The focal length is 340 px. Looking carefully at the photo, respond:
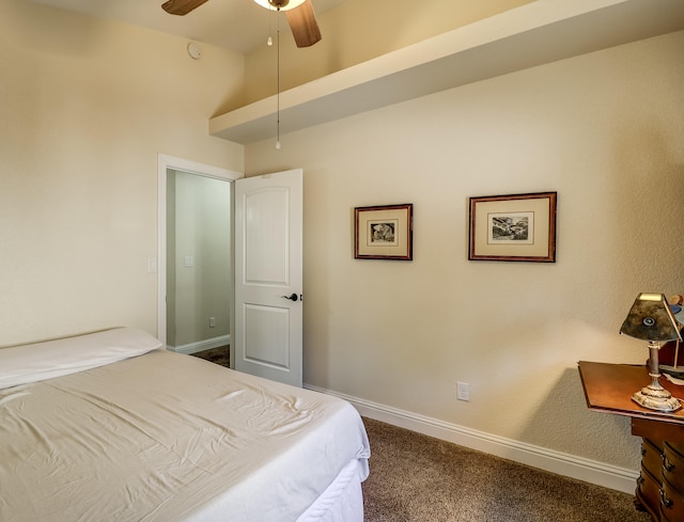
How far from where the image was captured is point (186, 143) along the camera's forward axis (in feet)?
9.88

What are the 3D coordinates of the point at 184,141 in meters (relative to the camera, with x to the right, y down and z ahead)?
(-1.38, -1.05, 2.99)

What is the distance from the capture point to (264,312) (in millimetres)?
3189

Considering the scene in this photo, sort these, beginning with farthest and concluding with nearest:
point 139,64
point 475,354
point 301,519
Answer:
point 139,64 > point 475,354 > point 301,519

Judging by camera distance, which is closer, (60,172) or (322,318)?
(60,172)

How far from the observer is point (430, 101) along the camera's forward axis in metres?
2.42

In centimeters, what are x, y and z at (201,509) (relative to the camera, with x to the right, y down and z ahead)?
(-38, 67, 92)

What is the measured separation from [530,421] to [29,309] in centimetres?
322

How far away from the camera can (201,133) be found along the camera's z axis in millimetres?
3131

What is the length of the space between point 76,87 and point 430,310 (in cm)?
291

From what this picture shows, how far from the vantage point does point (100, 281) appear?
2.50 metres

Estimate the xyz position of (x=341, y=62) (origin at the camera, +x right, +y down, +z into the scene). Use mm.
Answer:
(-4, -1586, 2730)

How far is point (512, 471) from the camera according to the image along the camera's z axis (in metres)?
2.04

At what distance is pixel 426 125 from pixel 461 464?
2253mm

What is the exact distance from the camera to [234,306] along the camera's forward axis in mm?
3482

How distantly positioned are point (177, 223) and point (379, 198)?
9.01ft

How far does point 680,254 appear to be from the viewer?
68.2 inches

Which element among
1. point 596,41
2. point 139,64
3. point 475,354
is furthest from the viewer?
point 139,64

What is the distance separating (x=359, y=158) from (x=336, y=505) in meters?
2.28

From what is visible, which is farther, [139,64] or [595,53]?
[139,64]

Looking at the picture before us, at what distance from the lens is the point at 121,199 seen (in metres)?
2.60

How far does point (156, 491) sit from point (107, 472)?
0.22 metres

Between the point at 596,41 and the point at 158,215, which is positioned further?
the point at 158,215
